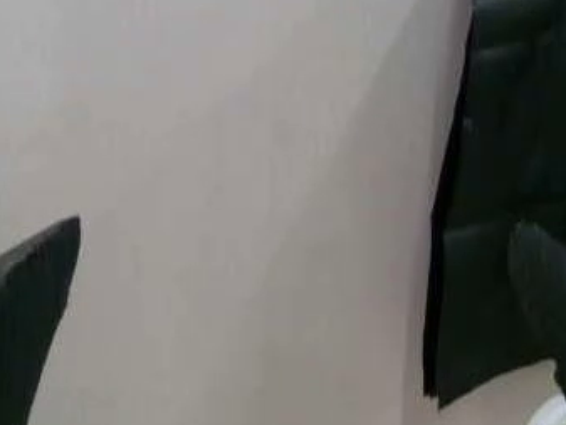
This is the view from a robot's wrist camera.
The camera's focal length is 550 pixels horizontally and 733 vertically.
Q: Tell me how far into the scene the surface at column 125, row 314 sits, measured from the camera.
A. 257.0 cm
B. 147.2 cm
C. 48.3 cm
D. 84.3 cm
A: C
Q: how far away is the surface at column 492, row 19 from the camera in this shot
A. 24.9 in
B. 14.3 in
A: B
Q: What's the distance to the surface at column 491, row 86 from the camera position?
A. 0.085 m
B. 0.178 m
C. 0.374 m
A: C
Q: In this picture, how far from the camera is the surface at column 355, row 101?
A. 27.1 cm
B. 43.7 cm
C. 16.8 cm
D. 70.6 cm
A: B
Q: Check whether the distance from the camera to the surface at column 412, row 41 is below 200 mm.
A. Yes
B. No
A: B
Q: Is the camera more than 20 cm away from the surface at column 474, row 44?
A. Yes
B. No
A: A
